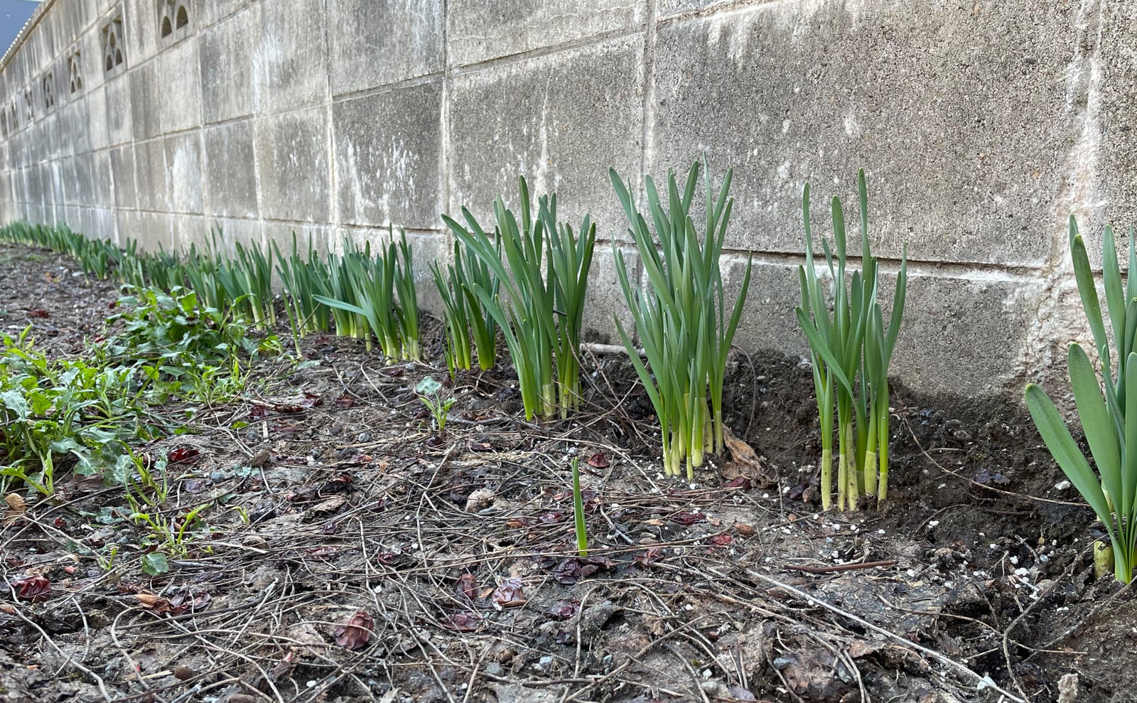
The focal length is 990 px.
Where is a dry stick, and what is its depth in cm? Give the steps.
Location: (841, 566)
Opposite edges: (782, 568), (896, 562)
Size in pixels = sqrt((896 - 782)**2 + (568 - 562)**2) = 114 px
Actual size ~ 7.5 cm
Depth = focal length * actual size / size in pixels = 990 * 7.5 / 114 = 65.1 cm
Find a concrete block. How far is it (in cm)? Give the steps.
Location: (549, 131)
Opposite edges: (449, 163), (640, 102)
Size in pixels = sqrt((640 - 449)**2 + (163 - 102)**2) = 201 px
Actual size ~ 21.1 cm
Depth = focal length * actual size / size in pixels = 990 * 21.1 / 201 = 103.9 cm
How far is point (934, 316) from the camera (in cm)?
75.3
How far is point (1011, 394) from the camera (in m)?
0.718
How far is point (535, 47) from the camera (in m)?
1.045
